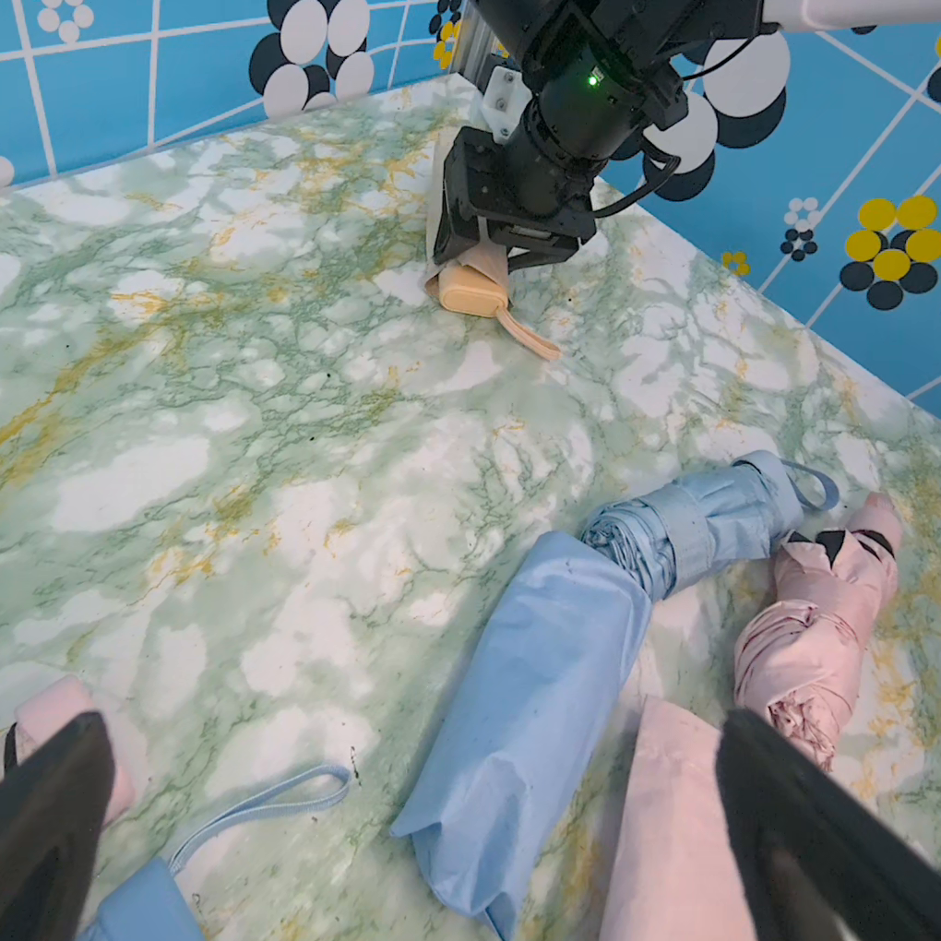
What is the vertical displacement of the smooth pink fabric sleeve @ (x=677, y=927) from the gripper axis in the gripper's frame? Answer: 7.8 inches down
How far is the smooth pink fabric sleeve @ (x=677, y=927) displaced sideways from the gripper fingers? Answer: 4.2 inches to the right
Looking at the image, is the smooth pale blue fabric sleeve @ (x=530, y=708) situated on the gripper's left or right? Answer: right
Forward gap along the gripper's pointing direction between gripper tips and the smooth pale blue fabric sleeve @ (x=530, y=708)? Answer: approx. 4.8 inches
